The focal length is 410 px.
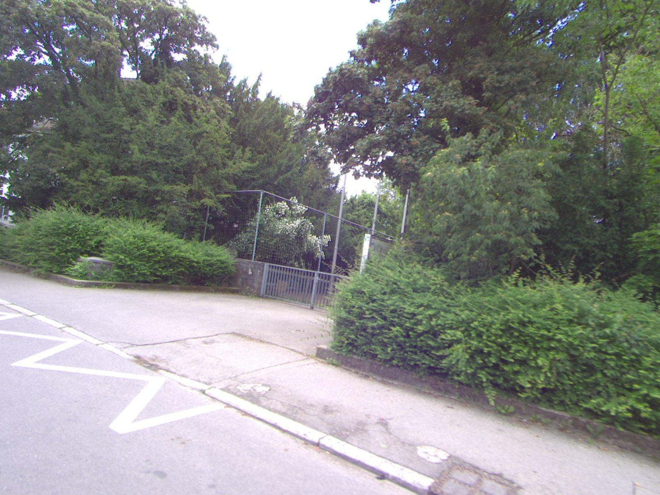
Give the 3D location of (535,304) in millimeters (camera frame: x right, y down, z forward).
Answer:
(2363, 632, 4587)

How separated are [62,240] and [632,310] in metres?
11.8

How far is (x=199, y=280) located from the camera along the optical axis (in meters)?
13.0

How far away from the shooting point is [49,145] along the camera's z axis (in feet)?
41.9

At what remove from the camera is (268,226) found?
50.6 feet

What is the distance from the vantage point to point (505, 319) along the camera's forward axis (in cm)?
451

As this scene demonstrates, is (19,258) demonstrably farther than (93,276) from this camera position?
Yes

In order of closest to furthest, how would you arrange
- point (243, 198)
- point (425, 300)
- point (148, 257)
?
point (425, 300), point (148, 257), point (243, 198)

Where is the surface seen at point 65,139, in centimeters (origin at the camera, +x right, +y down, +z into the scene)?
(-841, -331, 1337)

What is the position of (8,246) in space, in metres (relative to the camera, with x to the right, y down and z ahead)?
(-9.21, -0.02, 12.00)

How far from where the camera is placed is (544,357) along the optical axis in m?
4.27

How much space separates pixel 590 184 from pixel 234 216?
16.7m

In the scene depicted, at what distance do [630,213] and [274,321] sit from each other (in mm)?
6675

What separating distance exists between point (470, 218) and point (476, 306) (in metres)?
1.07

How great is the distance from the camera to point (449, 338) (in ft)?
15.9

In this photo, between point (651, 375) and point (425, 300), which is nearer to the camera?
point (651, 375)

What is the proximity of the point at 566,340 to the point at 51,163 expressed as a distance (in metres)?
14.4

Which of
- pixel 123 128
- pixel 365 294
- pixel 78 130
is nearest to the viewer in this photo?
pixel 365 294

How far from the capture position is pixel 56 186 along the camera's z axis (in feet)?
46.7

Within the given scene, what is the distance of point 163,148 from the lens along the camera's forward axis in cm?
1440

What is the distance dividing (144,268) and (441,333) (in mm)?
8850

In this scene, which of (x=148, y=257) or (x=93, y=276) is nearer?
(x=93, y=276)

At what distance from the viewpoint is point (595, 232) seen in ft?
20.8
